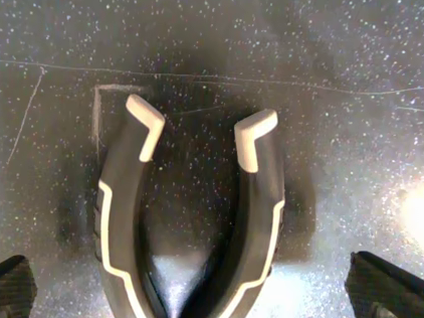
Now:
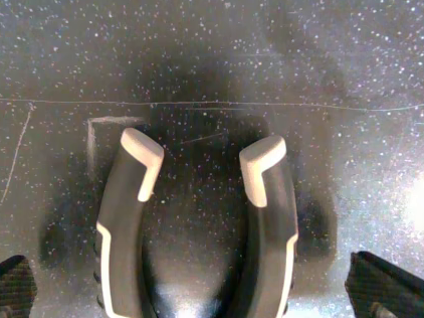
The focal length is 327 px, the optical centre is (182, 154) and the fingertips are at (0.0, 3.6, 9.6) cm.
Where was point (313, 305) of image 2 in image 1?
[295, 274]
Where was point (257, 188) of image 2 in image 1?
[249, 155]
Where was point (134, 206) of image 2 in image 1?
[135, 166]
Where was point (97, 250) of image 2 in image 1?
[99, 206]
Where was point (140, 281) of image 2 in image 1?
[136, 240]
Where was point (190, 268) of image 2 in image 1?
[183, 233]
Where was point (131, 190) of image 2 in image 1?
[133, 151]
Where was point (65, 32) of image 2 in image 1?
[79, 2]
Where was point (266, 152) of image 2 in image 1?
[260, 121]
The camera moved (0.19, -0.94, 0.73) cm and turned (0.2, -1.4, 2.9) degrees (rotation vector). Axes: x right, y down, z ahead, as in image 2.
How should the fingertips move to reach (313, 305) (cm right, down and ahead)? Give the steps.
In image 1: (295, 274)
Lens distortion: small
Without the rotation = (295, 274) rotated by (-0.2, 1.4, -2.9) degrees = (310, 270)
Disparity in y = 270 − 305 = -35 px
Pixels from centre = 270 − 154 = 116 px
Depth = (focal length × move down − pixels from centre × move ahead) ÷ disparity = (327 × (-0.94) − 116 × 0.73) ÷ (-35) = (-307.38 − 84.68) ÷ (-35) = -392.06 ÷ (-35) = 11.2 cm
Right of the camera = (x − centre x) × depth ÷ focal length = (313 − 182) × 11.2 ÷ 327 = 4.5 cm
Down from the camera = (y − centre y) × depth ÷ focal length = (305 − 154) × 11.2 ÷ 327 = 5.2 cm
From the fingertips = (right, down, depth) − fingertips = (4.5, 5.2, 11.2) − (0.0, 3.6, 9.6) = (4.5, 1.6, 1.6) cm
Between the fingers? no
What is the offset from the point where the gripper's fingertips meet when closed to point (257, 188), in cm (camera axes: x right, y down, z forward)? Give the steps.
In image 1: (249, 155)
Lens distortion: small
Without the rotation = (249, 155) rotated by (-0.2, 1.4, -2.9) degrees = (257, 153)
Disparity in y = 153 − 188 = -35 px
Pixels from centre = 153 − 154 = -1 px
Depth = (focal length × move down − pixels from centre × move ahead) ÷ disparity = (327 × (-0.94) − (-1) × 0.73) ÷ (-35) = (-307.38 − (-0.73)) ÷ (-35) = -306.65 ÷ (-35) = 8.8 cm
Right of the camera = (x − centre x) × depth ÷ focal length = (257 − 182) × 8.8 ÷ 327 = 2.0 cm
Down from the camera = (y − centre y) × depth ÷ focal length = (188 − 154) × 8.8 ÷ 327 = 0.9 cm
From the fingertips = (right, down, depth) − fingertips = (2.0, 0.9, 8.8) − (0.0, 3.6, 9.6) = (2.0, -2.7, -0.8) cm
Between the fingers? no
